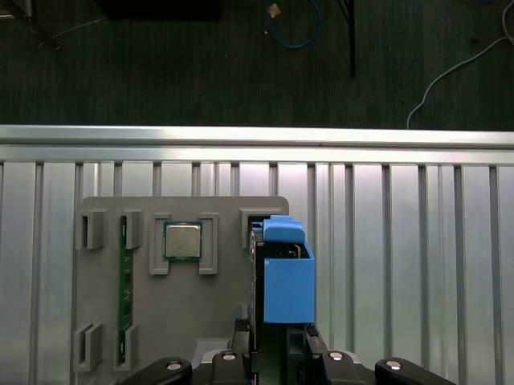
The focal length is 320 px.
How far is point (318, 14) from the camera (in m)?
1.192
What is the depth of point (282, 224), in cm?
13.6
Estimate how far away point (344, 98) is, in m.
1.176
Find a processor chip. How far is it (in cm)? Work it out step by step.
Position in the image: (182, 236)
Endpoints: (182, 221), (182, 260)
Size in pixels = 260 - 221 = 39 px
Physical size ≈ 3.7 cm
Distance = focal length * physical size / size in pixels = 320 * 3.7 / 39 = 30.4 cm
